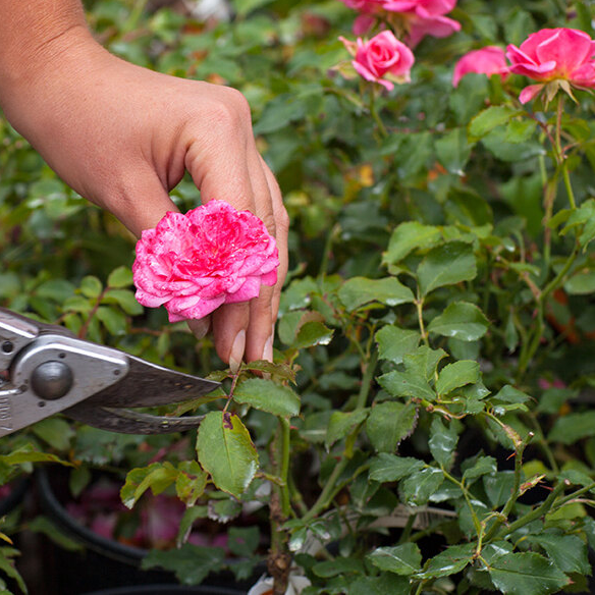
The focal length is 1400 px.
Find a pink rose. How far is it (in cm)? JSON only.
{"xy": [204, 260], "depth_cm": 48.5}
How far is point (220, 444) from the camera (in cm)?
49.4
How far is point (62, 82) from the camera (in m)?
0.57
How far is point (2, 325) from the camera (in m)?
0.50
